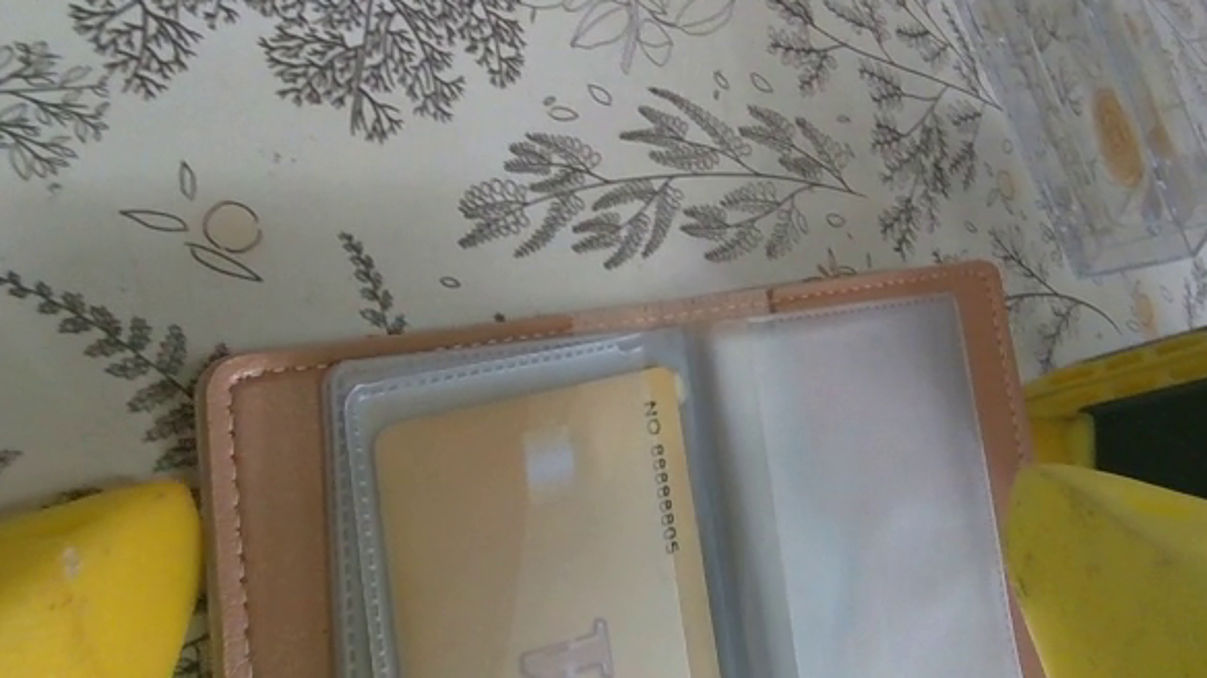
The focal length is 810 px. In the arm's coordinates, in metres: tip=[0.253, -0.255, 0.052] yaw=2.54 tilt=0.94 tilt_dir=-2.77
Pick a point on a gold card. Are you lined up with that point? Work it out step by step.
Gold card: at (540, 524)
Spot straight below the gripper: (517, 508)
Error right in the image ~ 0.004 m
Error up in the image ~ -0.002 m
Image right, in the arm's axes = (cos(yaw), sin(yaw)) = (cos(2.54), sin(2.54)) = (-0.824, 0.566)
Image up, in the arm's axes = (-sin(yaw), cos(yaw)) = (-0.566, -0.824)
Move = error right * image right + error up * image up = 0.004 * (-0.824, 0.566) + (-0.002) * (-0.566, -0.824) = (-0.002, 0.004) m
New position = tip + move = (0.253, -0.255) + (-0.002, 0.004) = (0.251, -0.251) m
Distance to move = sqrt((-0.002)**2 + 0.004**2) = 0.004 m
Lined up (within 0.02 m)? 0.004 < 0.02, so yes
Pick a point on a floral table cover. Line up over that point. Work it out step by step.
Floral table cover: at (356, 27)
Spot straight below the gripper: (517, 508)
Error right in the image ~ -0.020 m
Error up in the image ~ 0.072 m
Image right, in the arm's axes = (cos(yaw), sin(yaw)) = (cos(2.54), sin(2.54)) = (-0.824, 0.566)
Image up, in the arm's axes = (-sin(yaw), cos(yaw)) = (-0.566, -0.824)
Move = error right * image right + error up * image up = -0.020 * (-0.824, 0.566) + 0.072 * (-0.566, -0.824) = (-0.024, -0.071) m
New position = tip + move = (0.253, -0.255) + (-0.024, -0.071) = (0.229, -0.326) m
Distance to move = sqrt((-0.024)**2 + (-0.071)**2) = 0.075 m
Already lined up (within 0.02 m)? 0.075 >= 0.02, so no
